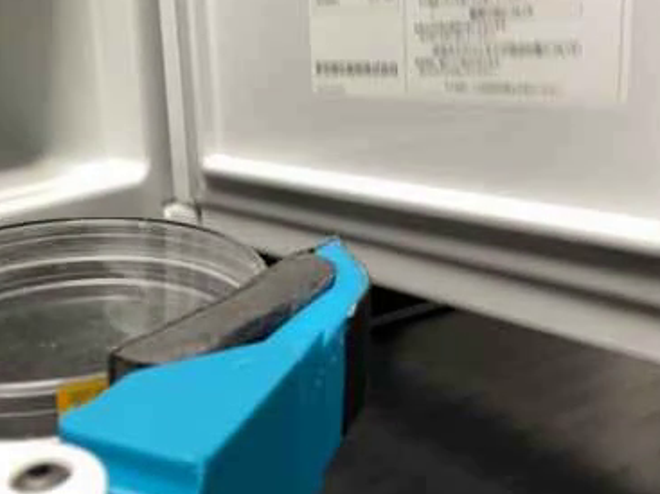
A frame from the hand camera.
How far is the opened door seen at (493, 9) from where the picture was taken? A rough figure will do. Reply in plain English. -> I'd say 0.28 m.
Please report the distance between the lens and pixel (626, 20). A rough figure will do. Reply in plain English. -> 0.25 m.
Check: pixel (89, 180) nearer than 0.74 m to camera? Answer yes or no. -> yes
